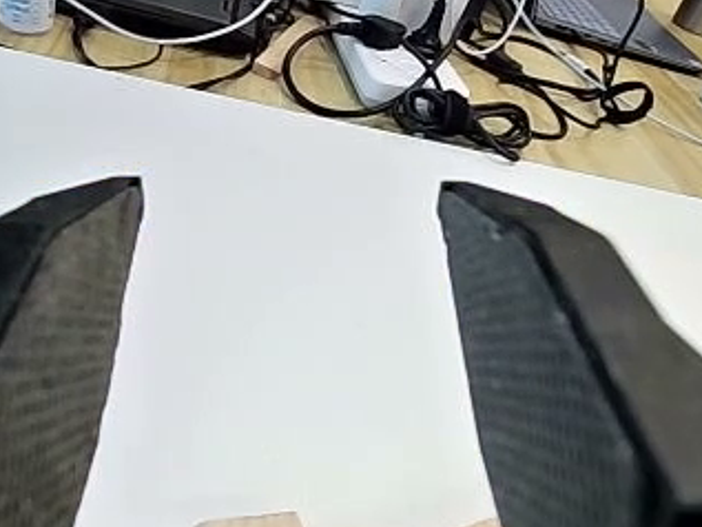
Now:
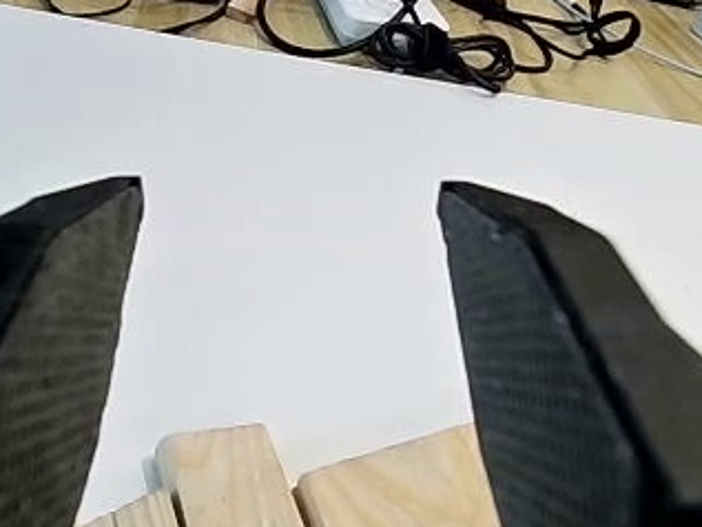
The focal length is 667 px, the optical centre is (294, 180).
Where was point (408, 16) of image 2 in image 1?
[430, 81]
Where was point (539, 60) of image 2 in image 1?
[554, 127]
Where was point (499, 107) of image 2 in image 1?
[517, 174]
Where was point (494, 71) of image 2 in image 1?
[512, 138]
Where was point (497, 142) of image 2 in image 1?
hidden
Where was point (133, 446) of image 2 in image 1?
out of view
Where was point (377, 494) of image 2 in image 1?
out of view
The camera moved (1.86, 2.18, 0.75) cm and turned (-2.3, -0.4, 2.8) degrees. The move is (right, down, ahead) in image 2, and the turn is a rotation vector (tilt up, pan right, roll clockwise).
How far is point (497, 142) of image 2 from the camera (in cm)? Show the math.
Same point in image 1: hidden, so can't triangulate
Estimated depth ≈ 45.5 cm
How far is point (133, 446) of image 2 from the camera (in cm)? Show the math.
Same point in image 1: out of view, so can't triangulate
Estimated depth ≈ 23.5 cm
